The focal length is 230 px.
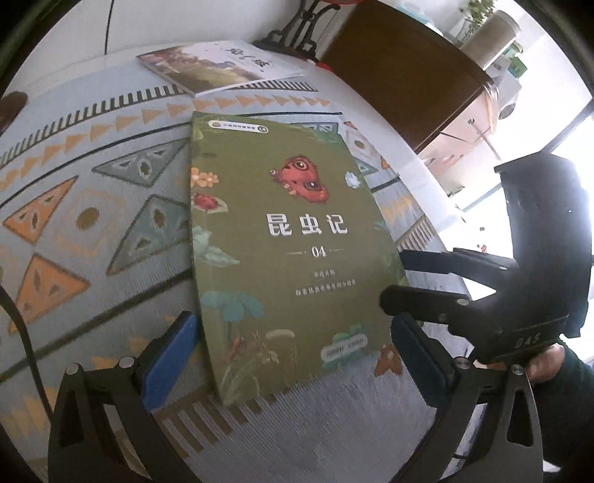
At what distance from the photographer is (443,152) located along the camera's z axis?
57.9cm

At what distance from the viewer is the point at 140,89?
6.30 inches

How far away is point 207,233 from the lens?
0.129 metres

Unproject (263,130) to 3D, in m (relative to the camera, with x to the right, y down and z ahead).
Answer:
(-0.029, -0.108, 0.191)

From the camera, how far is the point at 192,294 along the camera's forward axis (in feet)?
0.379

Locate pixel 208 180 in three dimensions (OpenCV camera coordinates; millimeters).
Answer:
(-59, -46, 145)

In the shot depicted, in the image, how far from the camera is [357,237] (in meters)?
0.181

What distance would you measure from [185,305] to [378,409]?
150 mm

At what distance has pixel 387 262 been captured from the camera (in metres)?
0.184

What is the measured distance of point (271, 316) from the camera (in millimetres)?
124

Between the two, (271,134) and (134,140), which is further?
(271,134)

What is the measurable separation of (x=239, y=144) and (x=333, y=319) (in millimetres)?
152

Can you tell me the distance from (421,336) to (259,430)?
98 mm

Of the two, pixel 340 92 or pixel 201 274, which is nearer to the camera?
pixel 201 274

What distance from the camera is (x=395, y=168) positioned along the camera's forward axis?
0.943 ft

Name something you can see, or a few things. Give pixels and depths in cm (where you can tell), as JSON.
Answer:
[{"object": "black iron stand", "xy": [297, 29]}, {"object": "green book", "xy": [290, 242], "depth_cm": 15.1}, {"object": "brown cabinet", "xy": [401, 67], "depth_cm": 32.3}, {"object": "patterned mat", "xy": [92, 204]}]

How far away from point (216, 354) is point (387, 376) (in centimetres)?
12.6
